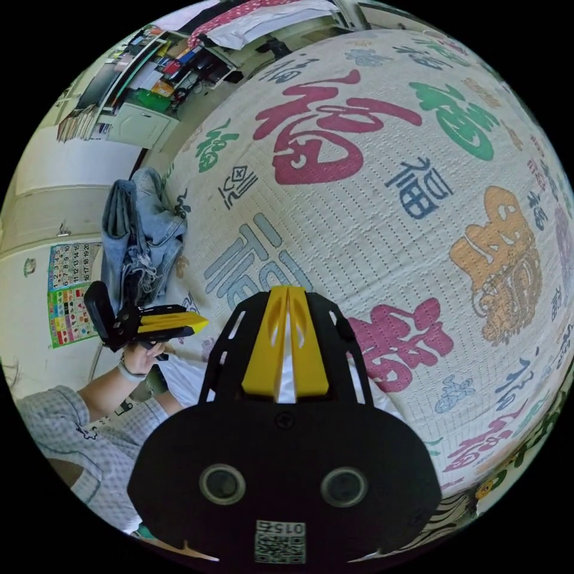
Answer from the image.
In camera coordinates, the spot at (x=143, y=303) has a depth of 299 mm.
The spot at (x=303, y=139) lies at roughly 153 mm from the camera.
Between the spot at (x=211, y=328) and the spot at (x=162, y=325), the one lying at greater depth is the spot at (x=211, y=328).
The distance between the lens and the spot at (x=304, y=184) is 164 mm.
